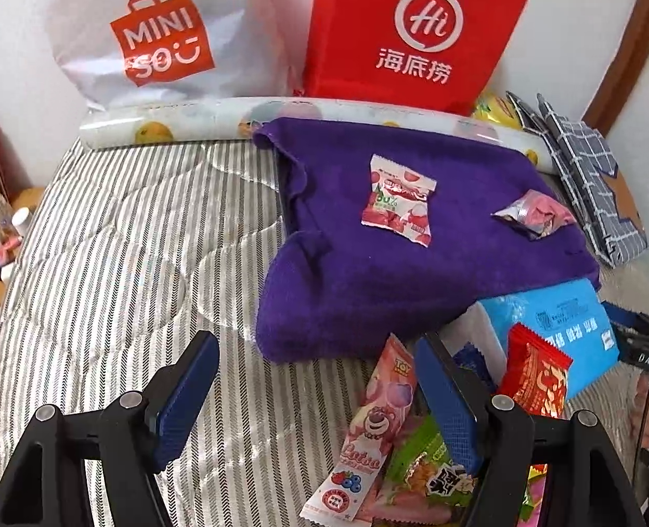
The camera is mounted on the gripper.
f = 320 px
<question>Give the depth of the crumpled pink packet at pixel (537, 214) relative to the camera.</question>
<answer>roughly 10.8 in</answer>
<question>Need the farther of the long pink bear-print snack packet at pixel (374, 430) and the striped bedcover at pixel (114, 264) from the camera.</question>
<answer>the striped bedcover</answer>
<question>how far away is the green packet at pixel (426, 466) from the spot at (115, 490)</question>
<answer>roughly 5.5 in</answer>
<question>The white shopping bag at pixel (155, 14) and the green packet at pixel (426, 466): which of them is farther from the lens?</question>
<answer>the white shopping bag</answer>
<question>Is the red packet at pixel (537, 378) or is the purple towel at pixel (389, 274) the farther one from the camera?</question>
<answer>the purple towel</answer>
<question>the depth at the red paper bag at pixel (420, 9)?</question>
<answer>roughly 10.1 in</answer>
